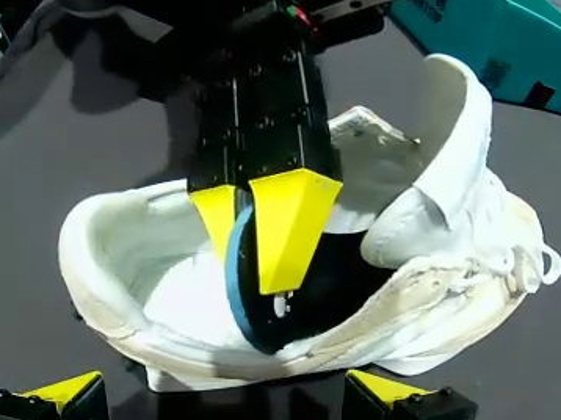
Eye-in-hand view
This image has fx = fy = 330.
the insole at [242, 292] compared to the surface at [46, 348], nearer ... the insole at [242, 292]
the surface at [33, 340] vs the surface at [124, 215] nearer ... the surface at [124, 215]
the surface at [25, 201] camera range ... 22.3 cm
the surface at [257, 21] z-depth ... 9.7 cm
